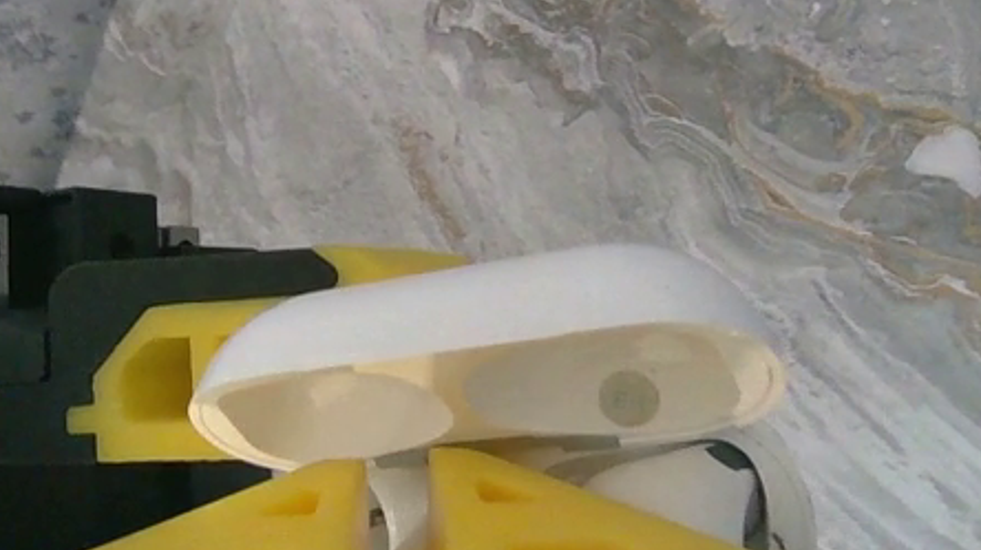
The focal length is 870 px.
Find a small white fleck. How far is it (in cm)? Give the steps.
Pixel: (953, 162)
Edge pixels: (944, 180), (964, 126)
Apparent size = sqrt((964 - 944)**2 + (180 - 126)**2) = 58 px
Actual size ~ 1.7 cm
Depth = focal length * actual size / apparent size = 870 * 1.7 / 58 = 25.5 cm
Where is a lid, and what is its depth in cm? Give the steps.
Pixel: (498, 345)
Edge pixels: (201, 375), (769, 333)
Apparent size = sqrt((769 - 201)**2 + (375 - 333)**2) = 570 px
Actual size ~ 5.6 cm
Depth = focal length * actual size / apparent size = 870 * 5.6 / 570 = 8.5 cm
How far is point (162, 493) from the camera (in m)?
0.141
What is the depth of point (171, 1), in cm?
56.6
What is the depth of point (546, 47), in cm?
35.8
